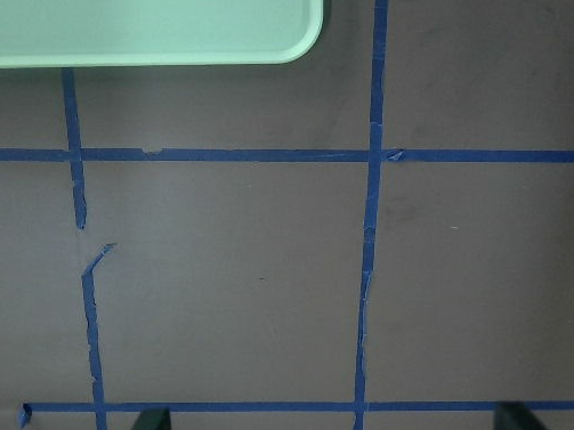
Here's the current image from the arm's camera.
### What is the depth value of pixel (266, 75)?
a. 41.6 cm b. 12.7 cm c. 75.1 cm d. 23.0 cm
a

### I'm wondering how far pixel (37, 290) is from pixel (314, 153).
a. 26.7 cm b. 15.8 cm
a

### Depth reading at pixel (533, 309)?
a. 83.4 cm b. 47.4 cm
b

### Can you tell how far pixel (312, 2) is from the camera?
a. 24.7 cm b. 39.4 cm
b

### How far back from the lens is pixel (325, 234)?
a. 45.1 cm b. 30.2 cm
a

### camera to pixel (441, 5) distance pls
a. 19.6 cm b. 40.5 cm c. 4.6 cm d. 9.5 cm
b

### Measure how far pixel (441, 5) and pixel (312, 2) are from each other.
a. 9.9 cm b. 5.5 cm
a

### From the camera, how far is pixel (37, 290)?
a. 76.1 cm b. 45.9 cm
b

